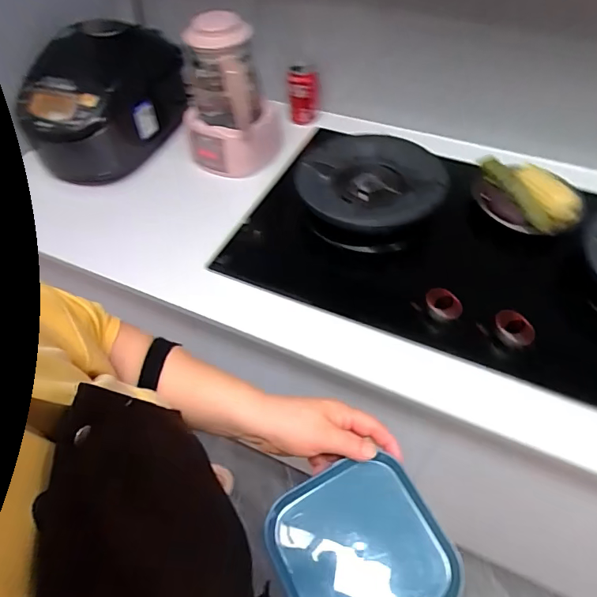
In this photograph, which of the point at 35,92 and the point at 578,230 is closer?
the point at 578,230

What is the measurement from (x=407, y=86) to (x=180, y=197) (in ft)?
2.088

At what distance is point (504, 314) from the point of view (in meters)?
0.629

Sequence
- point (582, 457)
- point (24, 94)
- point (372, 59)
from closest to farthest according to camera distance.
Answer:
1. point (582, 457)
2. point (24, 94)
3. point (372, 59)

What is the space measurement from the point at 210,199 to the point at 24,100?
38.5 cm

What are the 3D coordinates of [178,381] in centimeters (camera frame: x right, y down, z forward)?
(-11.5, 8.0, 43.4)

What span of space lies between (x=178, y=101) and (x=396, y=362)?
811 mm

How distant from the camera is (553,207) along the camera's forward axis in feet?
2.507

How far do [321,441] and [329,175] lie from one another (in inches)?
21.30

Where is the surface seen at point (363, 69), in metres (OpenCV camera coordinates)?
(0.159, -0.558, 1.104)

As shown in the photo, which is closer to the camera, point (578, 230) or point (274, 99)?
point (578, 230)

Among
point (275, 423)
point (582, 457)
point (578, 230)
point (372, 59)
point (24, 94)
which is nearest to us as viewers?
point (275, 423)

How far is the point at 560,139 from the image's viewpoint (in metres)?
1.088

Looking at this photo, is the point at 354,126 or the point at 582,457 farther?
the point at 354,126

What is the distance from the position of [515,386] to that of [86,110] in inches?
32.80

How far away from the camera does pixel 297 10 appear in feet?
3.270

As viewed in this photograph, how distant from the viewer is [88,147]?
0.892 meters

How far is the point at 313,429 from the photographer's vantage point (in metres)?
0.412

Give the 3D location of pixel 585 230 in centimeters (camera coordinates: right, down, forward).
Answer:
(43.5, -10.2, 68.6)

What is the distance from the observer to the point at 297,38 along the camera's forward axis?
3.467 ft

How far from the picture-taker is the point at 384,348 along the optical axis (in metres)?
0.649

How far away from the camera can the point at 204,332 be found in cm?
80.9

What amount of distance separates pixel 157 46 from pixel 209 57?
0.248 metres
